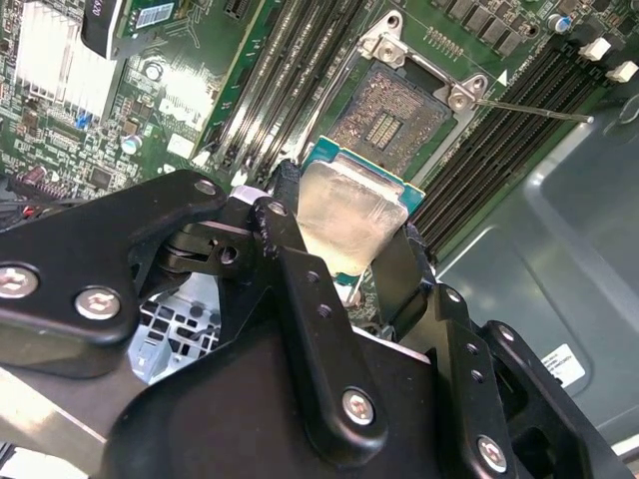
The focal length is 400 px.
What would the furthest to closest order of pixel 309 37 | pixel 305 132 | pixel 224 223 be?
pixel 305 132 > pixel 309 37 > pixel 224 223

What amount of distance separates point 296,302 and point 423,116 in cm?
17.0

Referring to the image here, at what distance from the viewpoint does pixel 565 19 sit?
18.2 centimetres

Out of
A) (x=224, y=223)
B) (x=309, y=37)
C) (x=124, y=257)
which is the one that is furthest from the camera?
(x=309, y=37)

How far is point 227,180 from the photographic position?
0.243 m

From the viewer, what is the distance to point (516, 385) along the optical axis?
0.323 feet

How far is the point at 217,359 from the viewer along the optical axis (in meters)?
0.067

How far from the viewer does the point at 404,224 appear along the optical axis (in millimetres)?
149

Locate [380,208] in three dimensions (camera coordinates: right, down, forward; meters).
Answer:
(0.023, -0.011, 0.143)

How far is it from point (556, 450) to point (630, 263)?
11.7cm

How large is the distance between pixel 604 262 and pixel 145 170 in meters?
0.246

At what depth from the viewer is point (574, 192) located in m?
0.206

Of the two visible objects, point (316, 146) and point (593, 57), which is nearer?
point (316, 146)

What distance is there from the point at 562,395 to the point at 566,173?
163 millimetres

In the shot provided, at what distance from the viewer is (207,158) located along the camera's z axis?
0.213 m

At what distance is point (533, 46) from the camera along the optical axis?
0.196 meters

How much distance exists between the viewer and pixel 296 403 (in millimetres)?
65

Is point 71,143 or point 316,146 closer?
point 316,146

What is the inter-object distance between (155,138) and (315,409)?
0.682 ft

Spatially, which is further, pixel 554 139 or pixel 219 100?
pixel 554 139

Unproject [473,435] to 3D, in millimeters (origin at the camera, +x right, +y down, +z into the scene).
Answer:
(27, 34, 68)

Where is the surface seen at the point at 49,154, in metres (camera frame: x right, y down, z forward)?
(-0.159, -0.050, 0.233)

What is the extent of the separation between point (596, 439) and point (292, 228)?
0.280 feet
